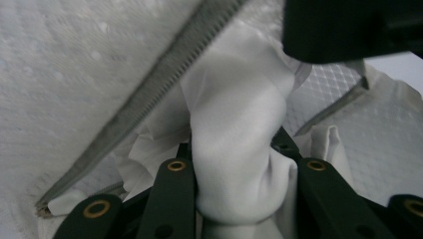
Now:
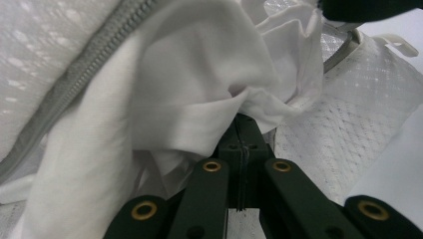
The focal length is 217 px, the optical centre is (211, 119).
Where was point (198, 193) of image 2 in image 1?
on the gripper
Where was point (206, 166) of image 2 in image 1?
on the gripper
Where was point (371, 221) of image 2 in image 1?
on the gripper
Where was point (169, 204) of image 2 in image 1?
on the gripper
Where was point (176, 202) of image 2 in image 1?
on the gripper
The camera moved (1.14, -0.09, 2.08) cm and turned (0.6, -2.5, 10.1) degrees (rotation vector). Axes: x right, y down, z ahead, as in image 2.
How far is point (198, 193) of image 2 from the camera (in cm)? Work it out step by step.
Match in image 1: it moves with the camera, so can't triangulate
Estimated depth ≈ 6.0 cm
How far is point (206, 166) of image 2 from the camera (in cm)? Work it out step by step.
Match in image 1: it moves with the camera, so can't triangulate
Estimated depth ≈ 7.2 cm
